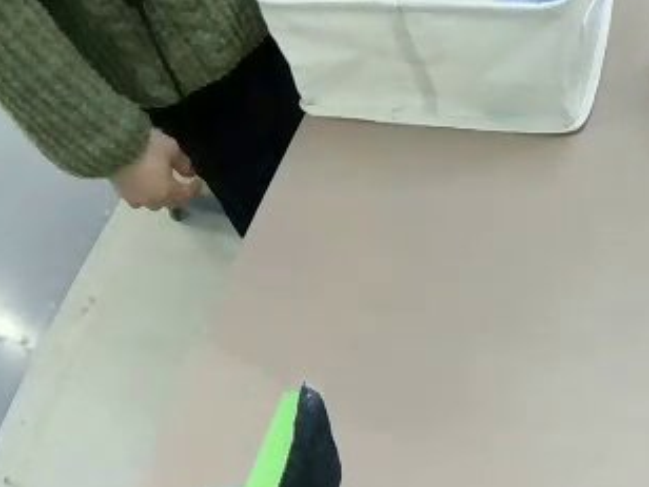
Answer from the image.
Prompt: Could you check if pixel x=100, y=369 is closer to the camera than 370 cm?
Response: Yes.

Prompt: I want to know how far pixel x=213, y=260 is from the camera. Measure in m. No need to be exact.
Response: 1.83 m.

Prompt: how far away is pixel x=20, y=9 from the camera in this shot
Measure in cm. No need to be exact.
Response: 59 cm.

